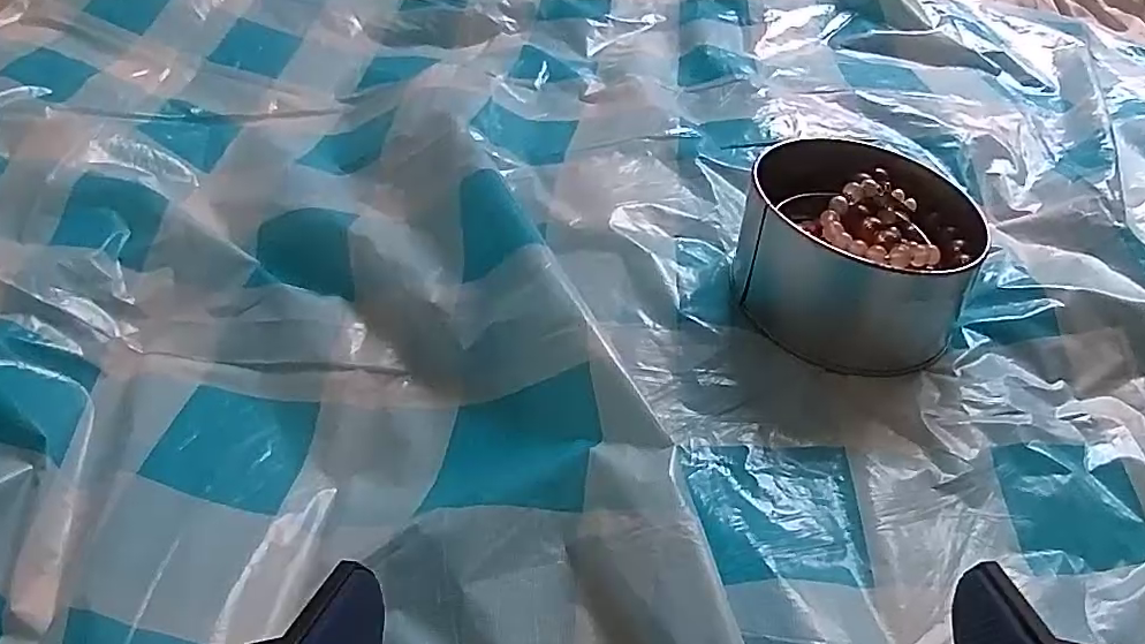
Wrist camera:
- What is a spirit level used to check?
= Whether a surface is level or upright
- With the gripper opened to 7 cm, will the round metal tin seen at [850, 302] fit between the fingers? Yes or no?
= no
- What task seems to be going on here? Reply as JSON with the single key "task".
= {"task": "possibly picking up beads from a round container or putting them into it"}
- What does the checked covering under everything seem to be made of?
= Thin, shiny plastic
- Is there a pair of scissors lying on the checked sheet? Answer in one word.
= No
